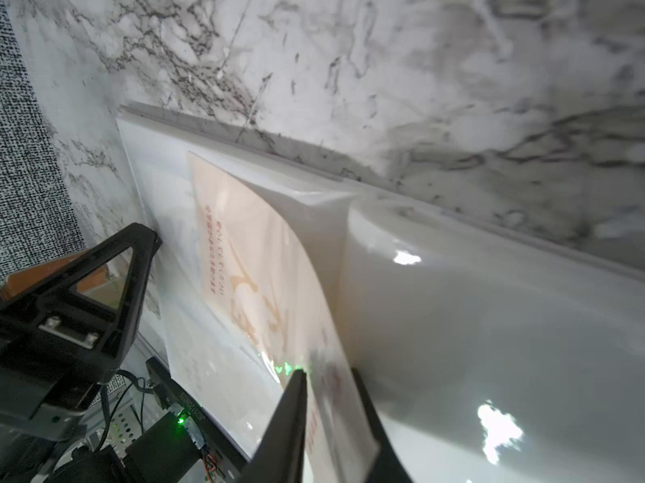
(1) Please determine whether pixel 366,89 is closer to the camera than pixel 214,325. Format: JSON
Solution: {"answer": true}
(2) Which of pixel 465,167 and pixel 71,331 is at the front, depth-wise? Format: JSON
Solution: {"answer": "pixel 465,167"}
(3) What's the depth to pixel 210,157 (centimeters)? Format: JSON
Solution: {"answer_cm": 12.7}
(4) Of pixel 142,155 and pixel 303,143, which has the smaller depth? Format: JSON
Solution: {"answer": "pixel 303,143"}
